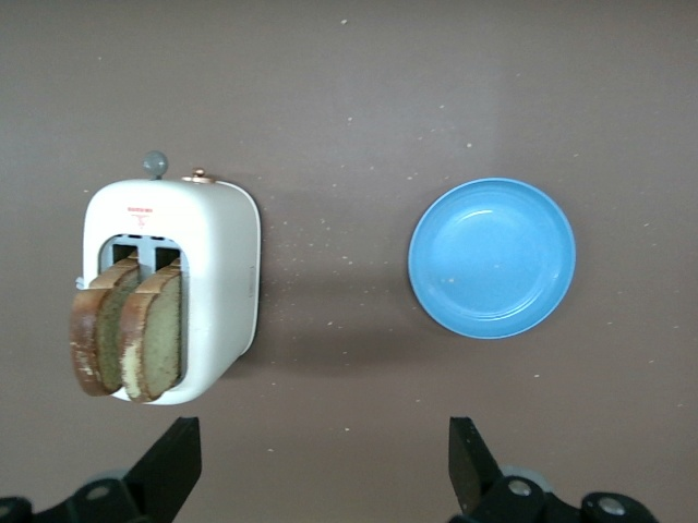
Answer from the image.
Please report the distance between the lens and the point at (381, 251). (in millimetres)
About 542 millimetres from the camera.
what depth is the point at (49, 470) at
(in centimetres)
Estimated at 62 centimetres.
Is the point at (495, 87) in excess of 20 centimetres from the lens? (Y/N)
Y
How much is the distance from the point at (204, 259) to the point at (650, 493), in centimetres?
66 centimetres
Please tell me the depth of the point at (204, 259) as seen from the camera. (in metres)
Estimated at 0.39 metres.
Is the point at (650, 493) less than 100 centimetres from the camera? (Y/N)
Y
